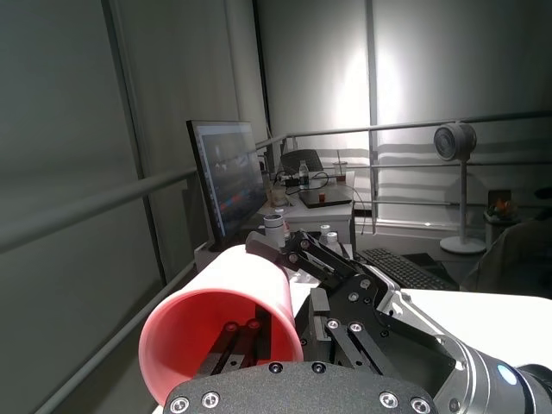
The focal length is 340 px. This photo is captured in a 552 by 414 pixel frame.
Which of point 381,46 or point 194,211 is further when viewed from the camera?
point 381,46

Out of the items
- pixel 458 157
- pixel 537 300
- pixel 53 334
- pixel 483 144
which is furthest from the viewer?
pixel 483 144

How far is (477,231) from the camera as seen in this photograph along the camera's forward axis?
109.76 inches

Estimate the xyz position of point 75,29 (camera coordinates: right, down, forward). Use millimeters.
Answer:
(-582, -520, 983)

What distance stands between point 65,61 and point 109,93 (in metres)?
0.179

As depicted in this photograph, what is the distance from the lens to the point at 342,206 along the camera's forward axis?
1.528 metres

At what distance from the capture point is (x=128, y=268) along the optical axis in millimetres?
1157

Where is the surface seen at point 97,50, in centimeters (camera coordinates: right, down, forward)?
(-56.0, -49.6, 106.4)

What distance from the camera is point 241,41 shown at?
2.516 metres

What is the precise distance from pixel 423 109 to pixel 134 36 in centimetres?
226.1

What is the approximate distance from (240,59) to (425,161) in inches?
67.19

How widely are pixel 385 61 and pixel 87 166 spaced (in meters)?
2.460

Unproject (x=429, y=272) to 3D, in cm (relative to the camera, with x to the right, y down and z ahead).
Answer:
(54.6, 23.0, 117.9)

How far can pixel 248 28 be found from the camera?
8.997 ft

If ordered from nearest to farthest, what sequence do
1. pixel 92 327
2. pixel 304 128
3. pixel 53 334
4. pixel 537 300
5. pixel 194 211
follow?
1. pixel 537 300
2. pixel 53 334
3. pixel 92 327
4. pixel 194 211
5. pixel 304 128

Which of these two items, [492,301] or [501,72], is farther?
[501,72]

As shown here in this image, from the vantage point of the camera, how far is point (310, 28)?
2.831 metres

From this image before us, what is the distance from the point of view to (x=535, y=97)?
2.408 meters

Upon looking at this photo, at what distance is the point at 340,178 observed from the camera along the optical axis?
6.925 feet

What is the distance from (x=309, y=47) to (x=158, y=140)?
2007 millimetres

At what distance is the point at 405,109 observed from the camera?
2.749 metres

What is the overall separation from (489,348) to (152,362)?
0.535 meters

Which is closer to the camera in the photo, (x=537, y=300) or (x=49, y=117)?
(x=537, y=300)
